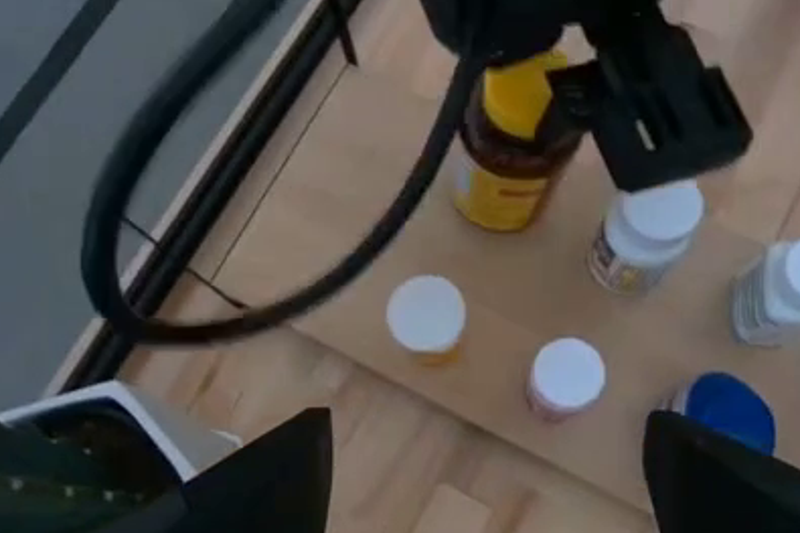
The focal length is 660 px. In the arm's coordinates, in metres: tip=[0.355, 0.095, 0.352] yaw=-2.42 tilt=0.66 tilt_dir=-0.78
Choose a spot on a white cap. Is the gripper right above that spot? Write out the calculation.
White cap: at (426, 305)
Where the gripper would land: (487, 517)
Gap right in the picture: about -0.033 m
Gap up in the picture: about 0.113 m
Picture right, in the arm's axes = (cos(yaw), sin(yaw)) = (cos(-2.42), sin(-2.42)) = (-0.751, -0.661)
Picture up, in the arm's axes = (-sin(yaw), cos(yaw)) = (0.661, -0.751)
Move = gap right * picture right + gap up * picture up = -0.033 * (-0.751, -0.661) + 0.113 * (0.661, -0.751) = (0.099, -0.063) m
Goal = tip + move = (0.355, 0.095) + (0.099, -0.063) = (0.454, 0.032) m
Length of the move = sqrt(0.099^2 + (-0.063)^2) = 0.117 m
Lined up (within 0.02 m)? 0.117 >= 0.02, so no
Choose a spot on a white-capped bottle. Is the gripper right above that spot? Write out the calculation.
White-capped bottle: at (794, 288)
Where the gripper would land: (487, 517)
Gap right in the picture: about 0.166 m
Gap up in the picture: about 0.113 m
Picture right, in the arm's axes = (cos(yaw), sin(yaw)) = (cos(-2.42), sin(-2.42)) = (-0.751, -0.661)
Picture up, in the arm's axes = (-sin(yaw), cos(yaw)) = (0.661, -0.751)
Move = gap right * picture right + gap up * picture up = 0.166 * (-0.751, -0.661) + 0.113 * (0.661, -0.751) = (-0.050, -0.195) m
Goal = tip + move = (0.355, 0.095) + (-0.050, -0.195) = (0.305, -0.100) m
Length of the move = sqrt((-0.050)^2 + (-0.195)^2) = 0.201 m
Lined up (within 0.02 m)? 0.201 >= 0.02, so no
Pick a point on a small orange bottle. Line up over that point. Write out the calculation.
Small orange bottle: at (515, 155)
Where the gripper would land: (487, 517)
Gap right in the picture: about 0.018 m
Gap up in the picture: about 0.178 m
Picture right, in the arm's axes = (cos(yaw), sin(yaw)) = (cos(-2.42), sin(-2.42)) = (-0.751, -0.661)
Picture up, in the arm's axes = (-sin(yaw), cos(yaw)) = (0.661, -0.751)
Move = gap right * picture right + gap up * picture up = 0.018 * (-0.751, -0.661) + 0.178 * (0.661, -0.751) = (0.104, -0.146) m
Goal = tip + move = (0.355, 0.095) + (0.104, -0.146) = (0.459, -0.051) m
Length of the move = sqrt(0.104^2 + (-0.146)^2) = 0.179 m
Lined up before the move (within 0.02 m)? 0.179 >= 0.02, so no
